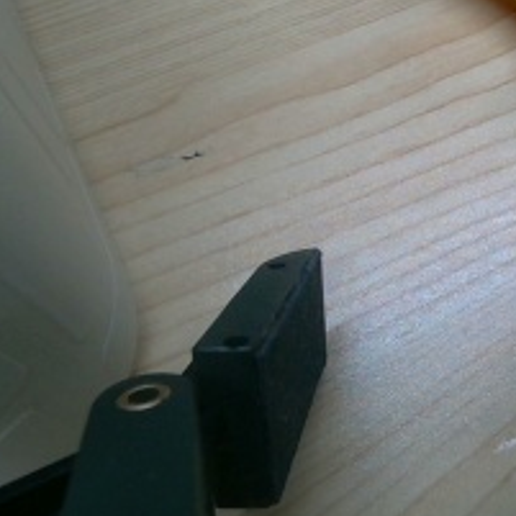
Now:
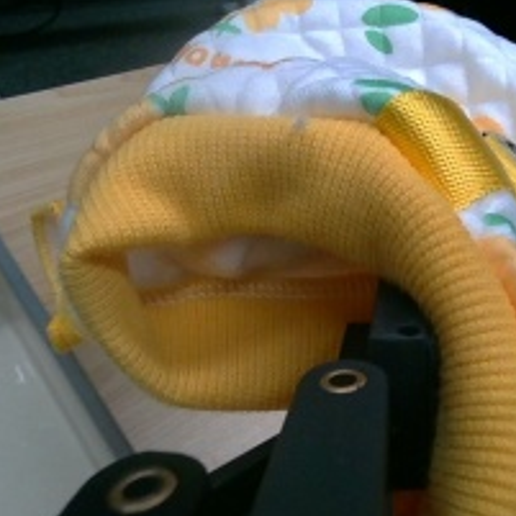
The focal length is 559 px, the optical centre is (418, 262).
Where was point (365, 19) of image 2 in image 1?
out of view
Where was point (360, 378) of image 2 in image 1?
on the gripper
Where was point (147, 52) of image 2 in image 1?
out of view
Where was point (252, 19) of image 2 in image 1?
out of view
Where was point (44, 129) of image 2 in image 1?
out of view
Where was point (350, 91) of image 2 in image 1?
out of view
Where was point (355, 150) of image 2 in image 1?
out of view
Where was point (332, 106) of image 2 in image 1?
out of view
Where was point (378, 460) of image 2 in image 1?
on the gripper
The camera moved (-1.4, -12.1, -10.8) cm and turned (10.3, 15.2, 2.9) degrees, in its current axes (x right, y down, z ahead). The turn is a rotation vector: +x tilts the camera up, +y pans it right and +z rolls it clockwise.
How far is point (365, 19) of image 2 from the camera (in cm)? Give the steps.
Same point in image 1: out of view, so can't triangulate
Depth by eye ≈ 13.3 cm
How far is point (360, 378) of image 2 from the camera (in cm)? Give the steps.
Same point in image 1: it moves with the camera, so can't triangulate
Depth by eye ≈ 6.9 cm
